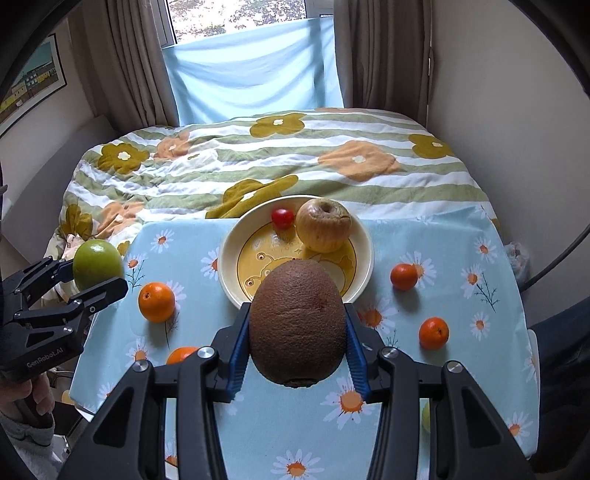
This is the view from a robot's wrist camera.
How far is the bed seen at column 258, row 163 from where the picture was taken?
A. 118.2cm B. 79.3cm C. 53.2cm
B
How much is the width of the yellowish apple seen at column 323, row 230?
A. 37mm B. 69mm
B
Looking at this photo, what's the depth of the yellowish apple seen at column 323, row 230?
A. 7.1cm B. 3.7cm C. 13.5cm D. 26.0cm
D
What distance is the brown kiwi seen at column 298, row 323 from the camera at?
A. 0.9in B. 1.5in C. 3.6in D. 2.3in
C
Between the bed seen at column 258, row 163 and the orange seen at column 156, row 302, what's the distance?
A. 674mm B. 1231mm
A
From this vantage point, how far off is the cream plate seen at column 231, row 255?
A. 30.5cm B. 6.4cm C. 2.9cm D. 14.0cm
A
